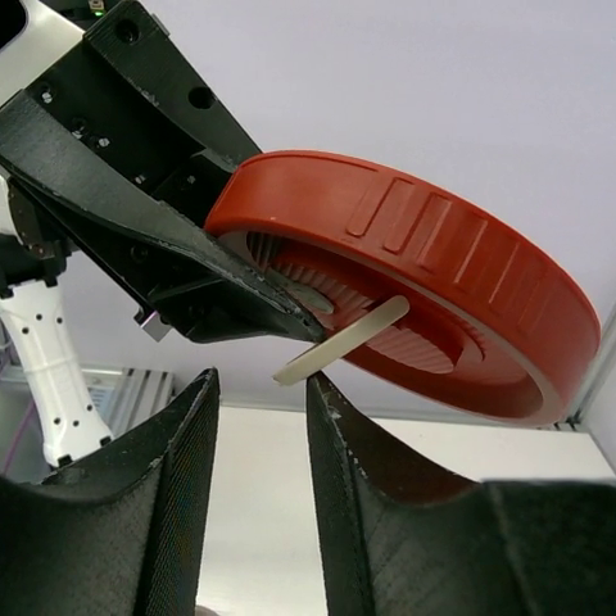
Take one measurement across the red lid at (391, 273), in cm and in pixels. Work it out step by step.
True size ≈ 10.0 cm
Opposite edges: (226, 188), (584, 372)
Size in the image = √((584 - 226)² + (372 - 188)²) = 403 px
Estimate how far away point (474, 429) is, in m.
0.839
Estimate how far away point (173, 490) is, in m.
0.082
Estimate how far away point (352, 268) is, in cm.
13.4
